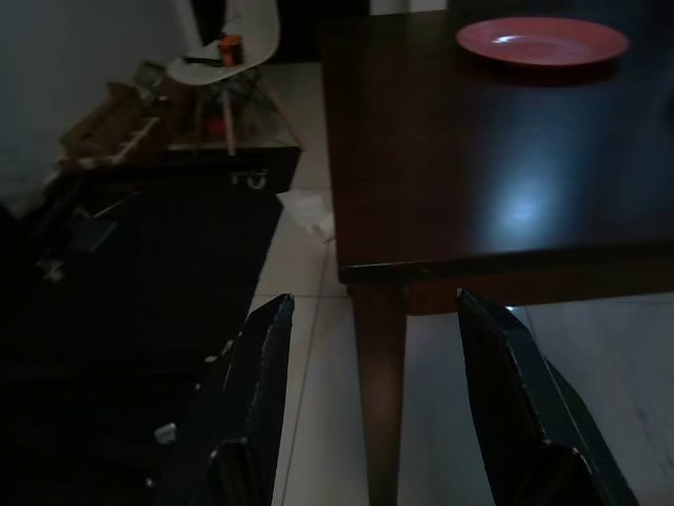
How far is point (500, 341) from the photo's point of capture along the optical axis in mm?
81

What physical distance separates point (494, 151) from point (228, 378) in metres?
0.35

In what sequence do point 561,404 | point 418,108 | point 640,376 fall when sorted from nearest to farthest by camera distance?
1. point 561,404
2. point 418,108
3. point 640,376

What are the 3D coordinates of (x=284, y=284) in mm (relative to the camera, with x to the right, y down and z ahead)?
(-156, 88, 1213)

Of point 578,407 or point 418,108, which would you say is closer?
point 578,407

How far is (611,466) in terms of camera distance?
62 mm

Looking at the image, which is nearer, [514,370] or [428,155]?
[514,370]

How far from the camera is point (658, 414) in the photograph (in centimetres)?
84.0

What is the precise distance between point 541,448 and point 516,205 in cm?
27.8

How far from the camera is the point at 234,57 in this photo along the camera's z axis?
1.50m

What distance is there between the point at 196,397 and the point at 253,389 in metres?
0.01

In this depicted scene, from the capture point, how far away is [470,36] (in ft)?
2.03

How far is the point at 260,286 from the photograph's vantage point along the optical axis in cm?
121.0

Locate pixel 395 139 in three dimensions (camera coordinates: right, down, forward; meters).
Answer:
(0.052, -0.107, 0.405)

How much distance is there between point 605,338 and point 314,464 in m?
0.70

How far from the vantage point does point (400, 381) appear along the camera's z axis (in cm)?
39.3

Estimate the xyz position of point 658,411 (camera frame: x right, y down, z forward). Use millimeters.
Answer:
(629, 313, 843)

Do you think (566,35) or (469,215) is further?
(566,35)

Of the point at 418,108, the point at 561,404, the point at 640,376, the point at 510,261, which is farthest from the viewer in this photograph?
the point at 640,376

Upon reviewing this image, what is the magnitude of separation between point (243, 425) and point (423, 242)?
0.24m

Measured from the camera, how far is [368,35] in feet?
2.62

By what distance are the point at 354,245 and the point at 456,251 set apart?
0.07 meters

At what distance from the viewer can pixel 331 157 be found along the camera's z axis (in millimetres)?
391
